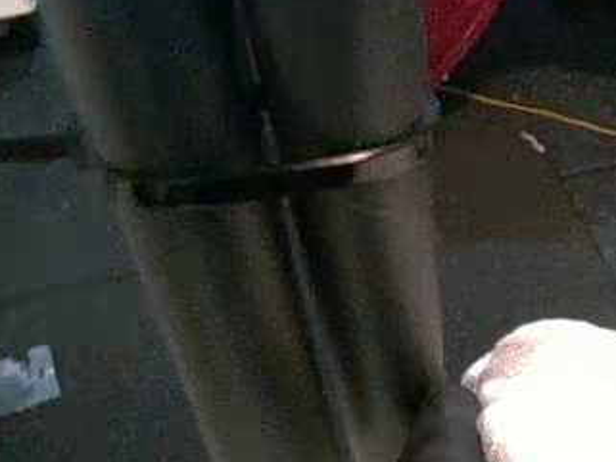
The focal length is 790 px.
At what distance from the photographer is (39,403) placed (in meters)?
1.060

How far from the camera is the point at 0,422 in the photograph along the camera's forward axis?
105.1cm

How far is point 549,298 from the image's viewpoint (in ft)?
3.340

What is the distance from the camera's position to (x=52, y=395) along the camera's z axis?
1.064 meters
